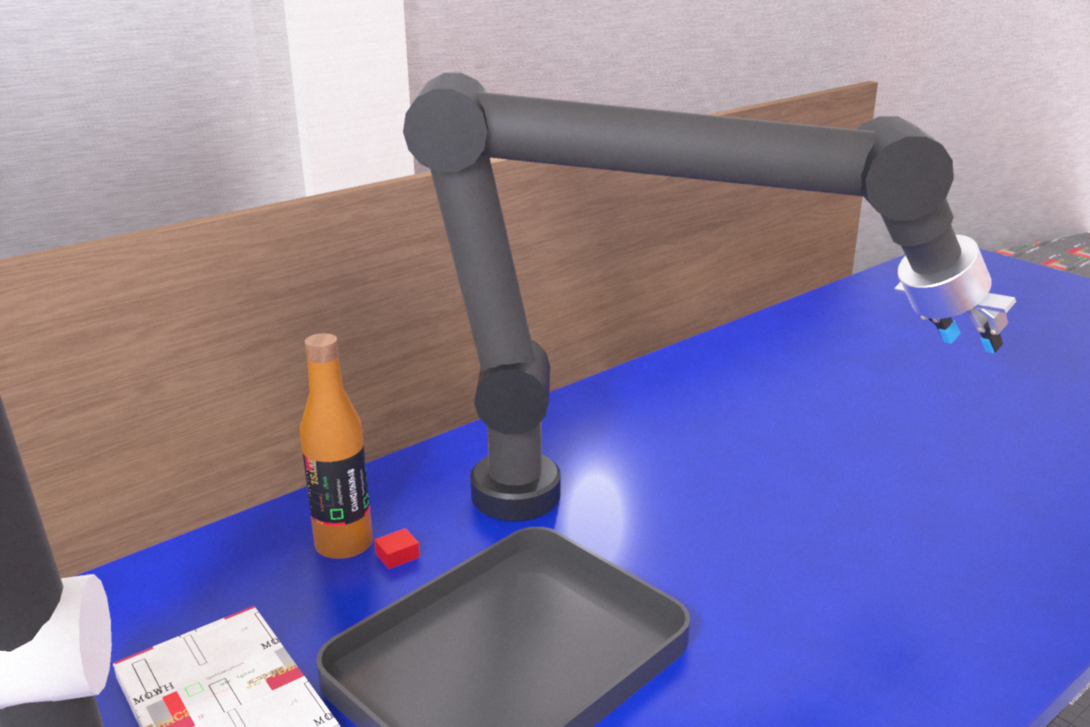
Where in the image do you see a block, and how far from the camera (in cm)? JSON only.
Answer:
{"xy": [397, 548], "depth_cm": 100.1}

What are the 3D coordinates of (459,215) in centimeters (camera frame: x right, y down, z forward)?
(-8.1, -14.0, 94.4)

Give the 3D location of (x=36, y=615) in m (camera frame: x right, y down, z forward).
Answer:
(-0.322, 0.159, 0.632)

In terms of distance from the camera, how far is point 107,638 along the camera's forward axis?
70.5 cm

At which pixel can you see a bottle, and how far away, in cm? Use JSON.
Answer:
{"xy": [334, 457], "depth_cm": 96.5}

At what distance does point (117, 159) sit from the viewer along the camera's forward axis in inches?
109.20

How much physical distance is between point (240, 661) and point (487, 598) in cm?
23.0

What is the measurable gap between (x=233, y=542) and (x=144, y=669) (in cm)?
20.6

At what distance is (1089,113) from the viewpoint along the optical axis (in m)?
4.355

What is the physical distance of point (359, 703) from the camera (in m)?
0.801

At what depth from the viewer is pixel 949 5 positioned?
379.2 centimetres

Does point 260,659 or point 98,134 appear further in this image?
point 98,134

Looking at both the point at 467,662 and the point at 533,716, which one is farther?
the point at 467,662

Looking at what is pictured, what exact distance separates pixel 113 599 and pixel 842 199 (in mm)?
1539

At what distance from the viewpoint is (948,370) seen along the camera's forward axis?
139.4 cm

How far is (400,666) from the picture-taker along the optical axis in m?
0.872

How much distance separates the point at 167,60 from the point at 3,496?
2.433 m

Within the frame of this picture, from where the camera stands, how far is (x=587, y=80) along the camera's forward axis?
328.0cm

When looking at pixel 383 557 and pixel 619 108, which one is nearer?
pixel 619 108
